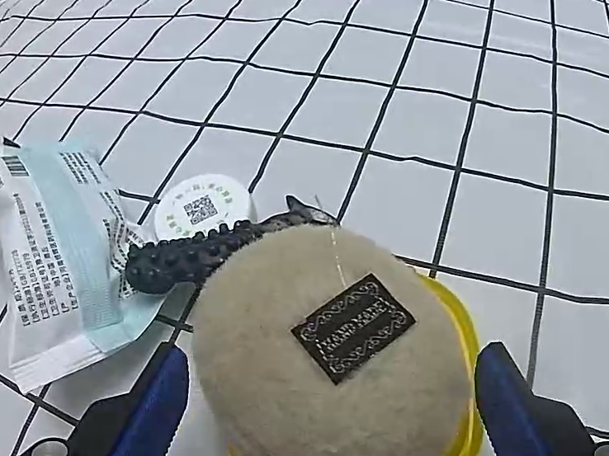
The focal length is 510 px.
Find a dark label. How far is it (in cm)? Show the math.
Position in the image: (352, 323)
Edges: (313, 360), (392, 294)
Apparent size = √((392 − 313)² + (360 − 294)²) = 103 px
Real size ≈ 2.4 cm
Depth = focal length × real size / apparent size = 510 × 2.4 / 103 = 11.9 cm
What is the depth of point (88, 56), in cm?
28.4
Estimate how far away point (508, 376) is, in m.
0.101
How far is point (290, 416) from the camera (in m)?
0.106
